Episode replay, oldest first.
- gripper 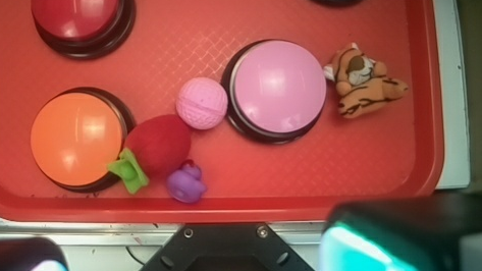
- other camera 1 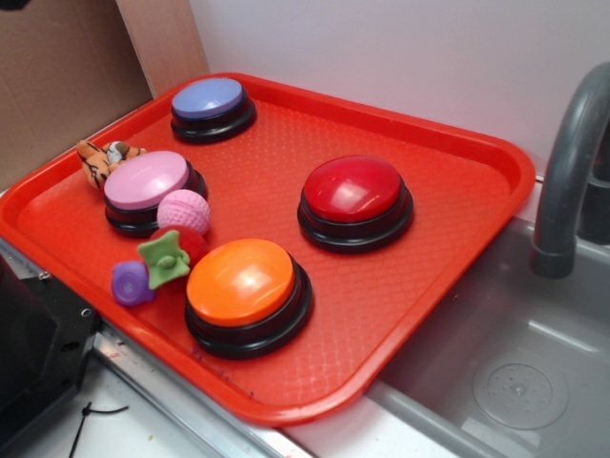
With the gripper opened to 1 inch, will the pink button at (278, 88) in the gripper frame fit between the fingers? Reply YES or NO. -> NO
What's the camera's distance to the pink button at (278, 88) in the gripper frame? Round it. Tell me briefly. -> Maybe 10 inches.
